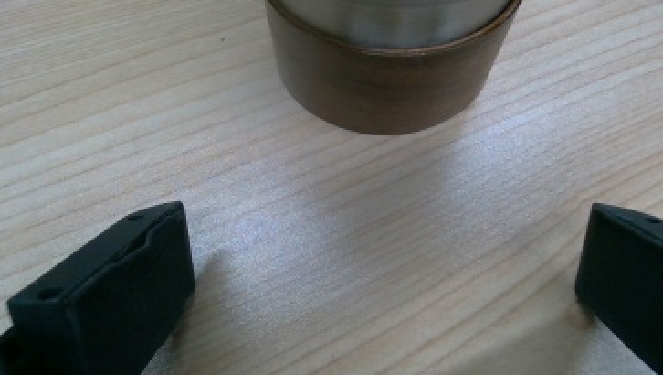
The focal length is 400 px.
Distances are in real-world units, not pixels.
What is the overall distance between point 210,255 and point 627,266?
0.091 meters

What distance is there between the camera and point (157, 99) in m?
0.125

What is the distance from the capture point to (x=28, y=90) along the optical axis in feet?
0.421

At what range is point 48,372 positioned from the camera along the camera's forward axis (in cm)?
5.6

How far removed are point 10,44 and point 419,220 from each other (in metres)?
0.147

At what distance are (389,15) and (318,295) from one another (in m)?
0.065

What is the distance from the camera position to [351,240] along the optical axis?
0.335 ft

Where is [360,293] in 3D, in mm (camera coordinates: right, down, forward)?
(7, 26, 96)

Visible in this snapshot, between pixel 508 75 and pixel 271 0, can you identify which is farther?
pixel 508 75

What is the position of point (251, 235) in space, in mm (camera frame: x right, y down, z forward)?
(-21, 12, 104)

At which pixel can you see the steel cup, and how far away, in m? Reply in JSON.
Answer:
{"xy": [393, 48], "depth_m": 0.089}

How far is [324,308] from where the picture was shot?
9.5 centimetres

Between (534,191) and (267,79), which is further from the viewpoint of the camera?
(267,79)

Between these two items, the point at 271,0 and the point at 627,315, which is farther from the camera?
the point at 271,0

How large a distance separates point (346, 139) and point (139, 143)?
6.0 centimetres

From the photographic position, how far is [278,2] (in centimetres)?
9.6

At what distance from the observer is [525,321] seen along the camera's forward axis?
0.301ft

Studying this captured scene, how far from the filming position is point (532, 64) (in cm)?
12.8
